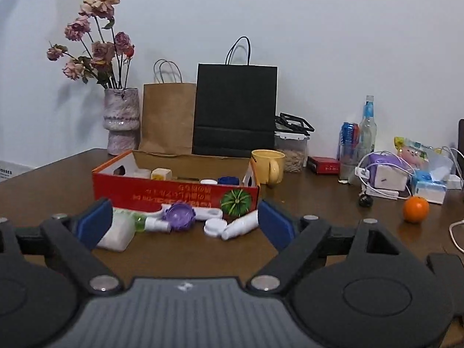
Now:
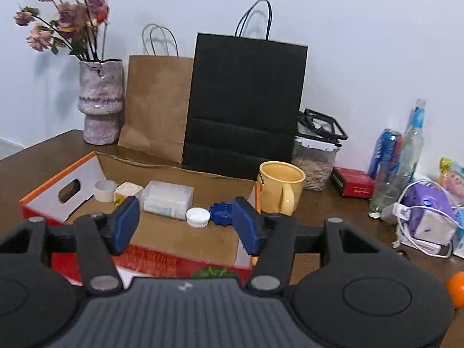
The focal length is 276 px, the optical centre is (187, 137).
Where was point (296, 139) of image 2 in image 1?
[275, 134]
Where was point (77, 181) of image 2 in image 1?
[122, 167]
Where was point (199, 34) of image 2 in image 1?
[200, 65]
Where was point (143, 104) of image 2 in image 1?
[157, 121]
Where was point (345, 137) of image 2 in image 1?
[312, 129]
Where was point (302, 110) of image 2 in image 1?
[278, 114]
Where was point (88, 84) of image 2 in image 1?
[113, 106]
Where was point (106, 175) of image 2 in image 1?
[139, 166]
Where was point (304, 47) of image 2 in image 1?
[275, 68]
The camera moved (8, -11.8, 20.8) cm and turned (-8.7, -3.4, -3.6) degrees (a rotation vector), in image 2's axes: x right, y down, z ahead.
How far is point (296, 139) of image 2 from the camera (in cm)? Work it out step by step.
In image 1: (275, 134)
Lens distortion: too large to triangulate
Estimated depth ≈ 58.2 cm
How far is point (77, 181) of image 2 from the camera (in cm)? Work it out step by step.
In image 1: (122, 167)
Lens distortion: too large to triangulate
Estimated depth ≈ 48.6 cm
